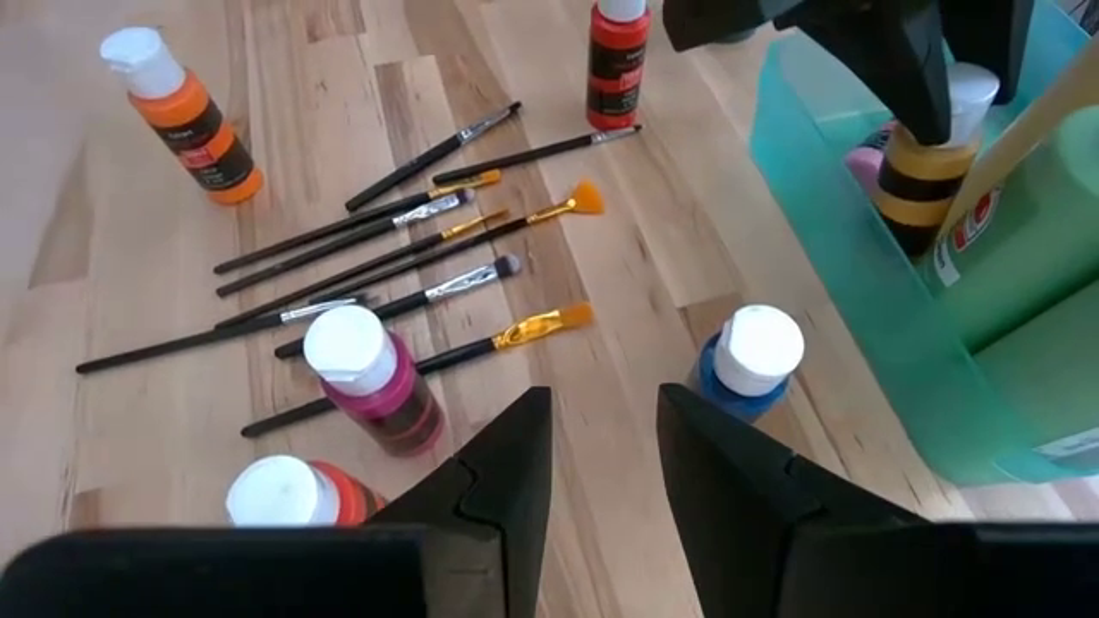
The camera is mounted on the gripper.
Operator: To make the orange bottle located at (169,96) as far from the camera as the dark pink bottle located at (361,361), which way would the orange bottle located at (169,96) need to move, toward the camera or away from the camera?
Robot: toward the camera
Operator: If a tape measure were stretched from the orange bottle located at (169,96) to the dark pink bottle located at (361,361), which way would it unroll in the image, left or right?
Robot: right
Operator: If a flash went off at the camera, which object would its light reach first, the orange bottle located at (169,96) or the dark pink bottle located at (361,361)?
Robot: the dark pink bottle
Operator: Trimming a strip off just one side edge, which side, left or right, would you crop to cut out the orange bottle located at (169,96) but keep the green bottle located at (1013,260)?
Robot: left
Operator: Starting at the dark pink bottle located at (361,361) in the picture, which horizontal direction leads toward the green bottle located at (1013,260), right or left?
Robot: right
